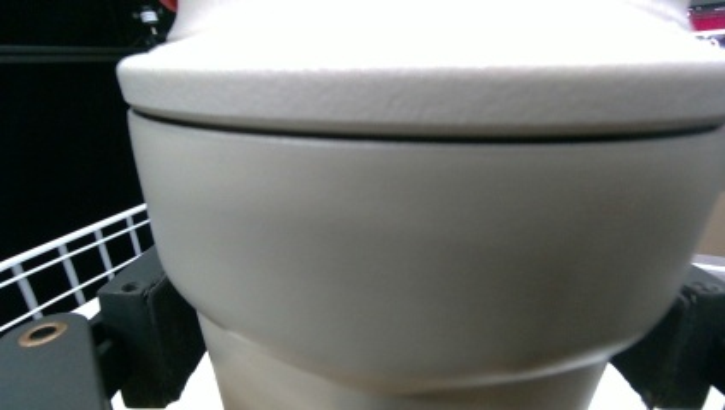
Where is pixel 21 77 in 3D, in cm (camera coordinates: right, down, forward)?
(-93.5, -35.4, 101.7)

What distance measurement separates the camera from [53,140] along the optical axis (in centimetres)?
109.2

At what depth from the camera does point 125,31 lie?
1206mm

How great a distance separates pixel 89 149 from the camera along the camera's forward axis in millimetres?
1172

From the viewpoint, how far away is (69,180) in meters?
1.137

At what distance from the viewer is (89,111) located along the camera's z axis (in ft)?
3.799

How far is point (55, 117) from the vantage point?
1.087 metres

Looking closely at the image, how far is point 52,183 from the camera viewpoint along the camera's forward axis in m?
1.103

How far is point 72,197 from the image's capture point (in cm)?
115.2

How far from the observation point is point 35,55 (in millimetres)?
1029
